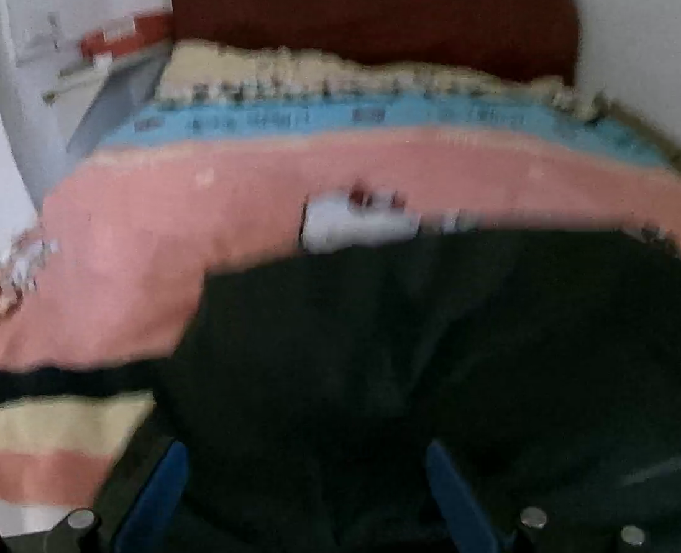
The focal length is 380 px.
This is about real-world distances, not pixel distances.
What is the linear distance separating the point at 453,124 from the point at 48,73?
1.086 metres

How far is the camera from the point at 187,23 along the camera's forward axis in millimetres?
993

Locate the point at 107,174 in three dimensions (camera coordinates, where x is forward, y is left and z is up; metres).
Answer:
(0.552, 0.390, 0.192)

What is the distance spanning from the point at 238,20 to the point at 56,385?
1224mm

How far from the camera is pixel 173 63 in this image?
1014 millimetres

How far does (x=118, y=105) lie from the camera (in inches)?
38.30

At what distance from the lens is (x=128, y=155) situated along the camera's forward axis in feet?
2.031

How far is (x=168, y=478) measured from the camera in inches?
3.47

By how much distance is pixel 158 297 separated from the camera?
11.85 inches

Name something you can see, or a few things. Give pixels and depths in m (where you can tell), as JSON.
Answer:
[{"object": "pink striped bedspread", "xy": [199, 219], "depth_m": 0.408}, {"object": "large black garment", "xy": [468, 342]}]

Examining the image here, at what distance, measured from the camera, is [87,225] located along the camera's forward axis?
0.412 m

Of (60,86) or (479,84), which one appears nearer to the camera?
(60,86)

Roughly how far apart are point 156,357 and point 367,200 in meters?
0.308

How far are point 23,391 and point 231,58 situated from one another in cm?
112.7

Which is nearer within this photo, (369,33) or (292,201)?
(292,201)

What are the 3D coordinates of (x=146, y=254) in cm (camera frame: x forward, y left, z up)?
(35.4, 19.5, 2.8)

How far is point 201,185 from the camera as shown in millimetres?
479

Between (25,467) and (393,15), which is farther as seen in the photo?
(393,15)
